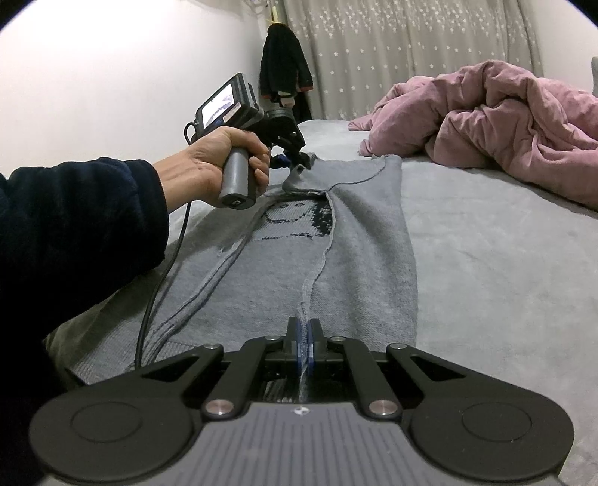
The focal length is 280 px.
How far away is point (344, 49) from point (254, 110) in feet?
7.867

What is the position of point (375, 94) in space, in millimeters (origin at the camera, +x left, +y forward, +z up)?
(-665, 2104, 1474)

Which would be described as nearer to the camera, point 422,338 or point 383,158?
point 422,338

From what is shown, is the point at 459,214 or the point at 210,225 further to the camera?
the point at 210,225

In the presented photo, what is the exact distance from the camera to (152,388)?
5.8 centimetres

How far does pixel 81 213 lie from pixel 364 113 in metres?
2.552

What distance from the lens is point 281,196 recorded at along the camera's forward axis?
0.386 m

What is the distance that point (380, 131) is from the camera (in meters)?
0.571

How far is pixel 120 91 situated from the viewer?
1.000 meters

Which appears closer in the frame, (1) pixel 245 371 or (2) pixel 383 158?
(1) pixel 245 371

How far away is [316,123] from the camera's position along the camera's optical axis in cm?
145.3

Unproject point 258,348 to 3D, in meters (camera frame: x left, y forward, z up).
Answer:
(0.014, 0.090, -0.030)

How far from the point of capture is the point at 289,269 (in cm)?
23.9

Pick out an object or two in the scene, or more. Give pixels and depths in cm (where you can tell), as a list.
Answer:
- grey knitted sweater (358, 239): 25.2 cm
- starred curtain (411, 48): 173.2 cm
- cable (156, 289)
- crumpled pink duvet (505, 119): 33.1 cm
- grey bed sheet (505, 280): 18.1 cm

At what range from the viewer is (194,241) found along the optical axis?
1.028 ft

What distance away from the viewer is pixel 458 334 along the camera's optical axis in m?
0.150

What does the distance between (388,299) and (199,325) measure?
0.131m

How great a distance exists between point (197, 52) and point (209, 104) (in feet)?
5.689
